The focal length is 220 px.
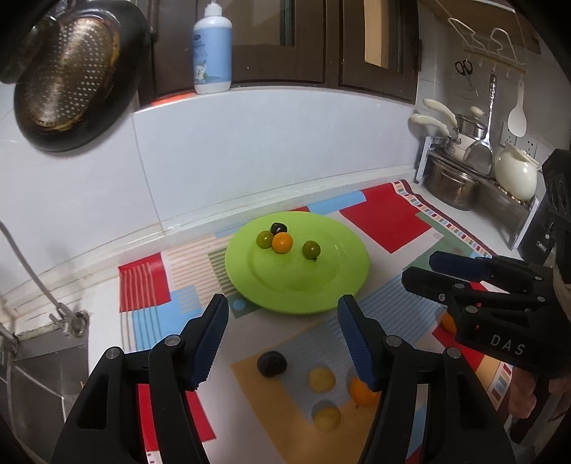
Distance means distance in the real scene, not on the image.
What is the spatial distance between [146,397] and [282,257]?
0.913 feet

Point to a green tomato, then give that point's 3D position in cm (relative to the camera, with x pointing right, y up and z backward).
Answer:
(311,249), at (4.3, -1.1, -33.2)

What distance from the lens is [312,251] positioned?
33.2 centimetres

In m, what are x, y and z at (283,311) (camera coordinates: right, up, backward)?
(0.000, -0.082, -0.254)

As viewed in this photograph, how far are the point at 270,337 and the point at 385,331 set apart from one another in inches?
5.81

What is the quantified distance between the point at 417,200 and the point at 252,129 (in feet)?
1.529

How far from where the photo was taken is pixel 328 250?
1.166ft

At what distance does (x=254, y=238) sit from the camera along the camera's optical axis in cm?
36.3

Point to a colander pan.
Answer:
[71, 71]

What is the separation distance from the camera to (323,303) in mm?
264

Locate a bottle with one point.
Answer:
(212, 54)

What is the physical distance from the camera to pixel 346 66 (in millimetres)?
365

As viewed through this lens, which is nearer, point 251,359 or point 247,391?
point 247,391

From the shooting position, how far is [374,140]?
0.453 metres

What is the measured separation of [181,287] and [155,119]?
24.9 cm

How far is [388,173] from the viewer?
53.0cm

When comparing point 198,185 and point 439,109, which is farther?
point 439,109

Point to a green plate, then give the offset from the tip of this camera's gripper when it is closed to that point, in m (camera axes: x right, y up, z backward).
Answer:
(321, 289), offset (0.053, -0.030, -0.161)

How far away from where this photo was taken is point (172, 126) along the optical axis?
0.249 m

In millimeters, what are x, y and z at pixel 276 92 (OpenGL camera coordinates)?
(-10, 239, -291)

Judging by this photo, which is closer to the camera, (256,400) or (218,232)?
(256,400)
